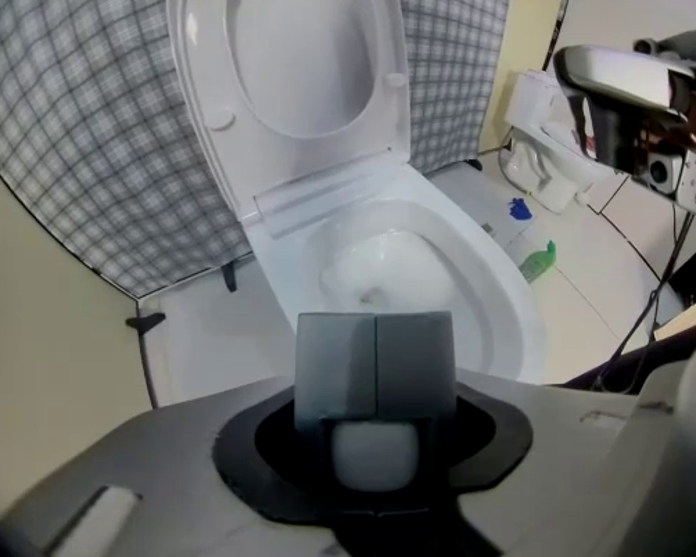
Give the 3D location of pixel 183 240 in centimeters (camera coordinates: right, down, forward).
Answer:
(-55.2, -11.4, 59.8)

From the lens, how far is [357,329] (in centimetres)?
7.9

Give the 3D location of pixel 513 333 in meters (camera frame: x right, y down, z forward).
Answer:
(0.237, 0.085, 0.250)

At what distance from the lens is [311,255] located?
1.160 feet

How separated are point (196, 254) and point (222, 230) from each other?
138 millimetres

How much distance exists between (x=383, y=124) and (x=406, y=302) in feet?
1.261

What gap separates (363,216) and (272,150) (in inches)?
8.07

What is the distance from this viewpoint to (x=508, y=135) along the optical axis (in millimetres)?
1021

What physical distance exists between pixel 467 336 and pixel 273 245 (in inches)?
15.59

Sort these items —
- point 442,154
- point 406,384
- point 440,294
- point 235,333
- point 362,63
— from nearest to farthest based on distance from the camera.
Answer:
point 406,384, point 362,63, point 440,294, point 235,333, point 442,154

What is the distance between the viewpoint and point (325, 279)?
1.431 feet

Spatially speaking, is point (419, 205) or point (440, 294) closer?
point (419, 205)

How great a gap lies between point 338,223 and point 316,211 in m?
0.051

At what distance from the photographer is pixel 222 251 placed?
70.9 cm

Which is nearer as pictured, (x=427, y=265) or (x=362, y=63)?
(x=362, y=63)

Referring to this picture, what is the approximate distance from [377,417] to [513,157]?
5.204 feet

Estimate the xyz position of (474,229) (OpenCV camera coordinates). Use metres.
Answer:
(0.223, -0.083, 0.323)

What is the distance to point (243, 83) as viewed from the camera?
219mm

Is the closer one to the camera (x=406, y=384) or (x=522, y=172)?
(x=406, y=384)

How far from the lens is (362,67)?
254mm

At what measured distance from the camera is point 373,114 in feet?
1.001

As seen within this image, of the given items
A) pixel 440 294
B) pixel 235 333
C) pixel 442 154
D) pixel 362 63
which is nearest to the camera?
pixel 362 63

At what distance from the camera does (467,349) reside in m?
0.364
